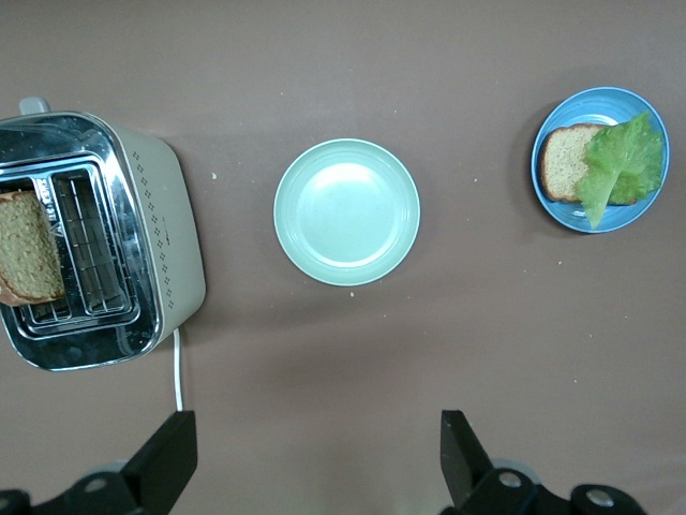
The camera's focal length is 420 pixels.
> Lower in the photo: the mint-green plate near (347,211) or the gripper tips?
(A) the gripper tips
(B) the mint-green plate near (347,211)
A
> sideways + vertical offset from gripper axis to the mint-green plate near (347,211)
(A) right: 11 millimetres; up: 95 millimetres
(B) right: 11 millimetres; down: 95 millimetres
A
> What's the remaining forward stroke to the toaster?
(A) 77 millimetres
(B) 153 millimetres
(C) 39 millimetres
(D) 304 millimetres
D
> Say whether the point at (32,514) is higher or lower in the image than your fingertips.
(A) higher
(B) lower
B
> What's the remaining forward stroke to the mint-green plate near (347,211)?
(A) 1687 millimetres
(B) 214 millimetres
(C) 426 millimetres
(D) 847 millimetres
C
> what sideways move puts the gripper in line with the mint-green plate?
right: 11 millimetres
